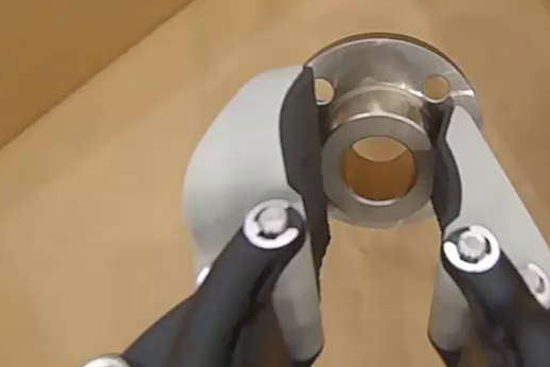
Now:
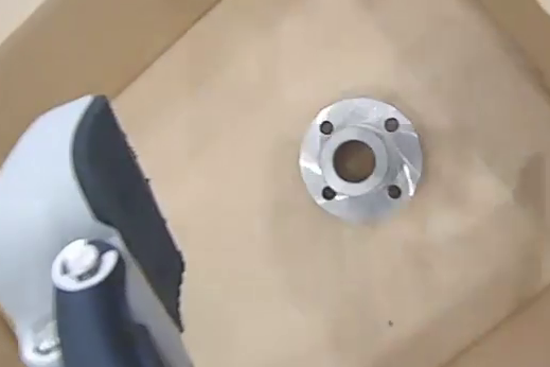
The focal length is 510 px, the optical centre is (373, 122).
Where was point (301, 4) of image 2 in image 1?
out of view
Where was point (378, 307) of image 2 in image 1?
out of view
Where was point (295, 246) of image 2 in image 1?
hidden
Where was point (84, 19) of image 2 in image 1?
out of view
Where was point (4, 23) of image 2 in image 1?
out of view
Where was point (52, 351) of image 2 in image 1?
on the gripper
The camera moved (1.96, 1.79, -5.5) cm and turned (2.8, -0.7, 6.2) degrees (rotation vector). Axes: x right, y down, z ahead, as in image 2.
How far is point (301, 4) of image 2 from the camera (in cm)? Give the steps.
In image 1: out of view, so can't triangulate
Depth by eye: about 24.3 cm
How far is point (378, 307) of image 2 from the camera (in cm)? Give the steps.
In image 1: out of view, so can't triangulate
Depth by eye: about 23.4 cm
